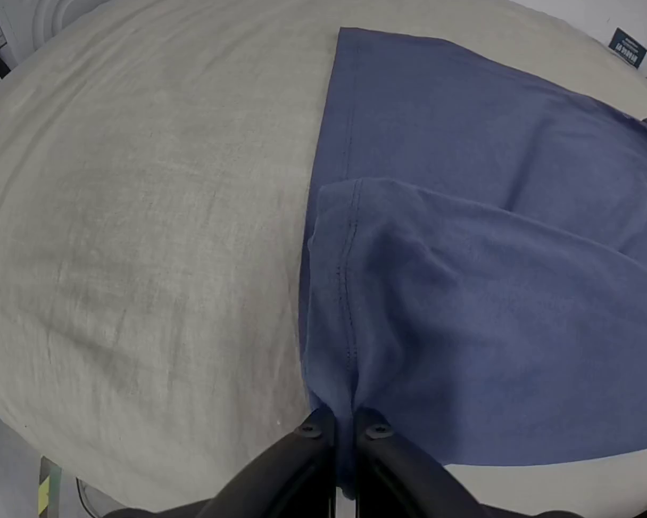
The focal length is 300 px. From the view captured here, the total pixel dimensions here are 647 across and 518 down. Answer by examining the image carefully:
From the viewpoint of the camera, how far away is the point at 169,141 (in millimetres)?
178

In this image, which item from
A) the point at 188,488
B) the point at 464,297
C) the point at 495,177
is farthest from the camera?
the point at 495,177

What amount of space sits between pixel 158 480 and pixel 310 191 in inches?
6.14

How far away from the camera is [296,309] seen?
127 mm

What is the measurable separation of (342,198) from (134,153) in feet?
0.485

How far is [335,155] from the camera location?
0.169 m

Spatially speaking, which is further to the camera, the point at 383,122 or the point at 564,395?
the point at 383,122

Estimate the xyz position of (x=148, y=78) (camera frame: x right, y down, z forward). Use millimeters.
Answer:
(-166, -170, 221)

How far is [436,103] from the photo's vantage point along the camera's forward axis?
0.645 feet

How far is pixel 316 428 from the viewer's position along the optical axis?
0.284ft

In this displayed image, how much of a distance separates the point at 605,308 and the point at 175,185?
265mm

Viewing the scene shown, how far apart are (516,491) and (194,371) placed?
0.512ft

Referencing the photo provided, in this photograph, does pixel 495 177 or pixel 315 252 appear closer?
pixel 315 252

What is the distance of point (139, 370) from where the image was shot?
0.113 m

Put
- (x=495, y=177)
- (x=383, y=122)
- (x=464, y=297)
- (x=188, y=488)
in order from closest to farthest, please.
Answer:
(x=188, y=488)
(x=464, y=297)
(x=495, y=177)
(x=383, y=122)

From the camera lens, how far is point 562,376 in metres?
0.112

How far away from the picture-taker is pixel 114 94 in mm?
215

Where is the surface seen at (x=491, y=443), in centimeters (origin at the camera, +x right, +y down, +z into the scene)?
(7.3, 8.1, 10.2)

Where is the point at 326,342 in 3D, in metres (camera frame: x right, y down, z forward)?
(0.001, 0.034, 0.119)

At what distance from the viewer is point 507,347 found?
118 millimetres

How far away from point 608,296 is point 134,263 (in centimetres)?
27.0

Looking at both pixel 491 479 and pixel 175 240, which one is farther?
pixel 175 240

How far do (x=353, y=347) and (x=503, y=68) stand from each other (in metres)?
0.322
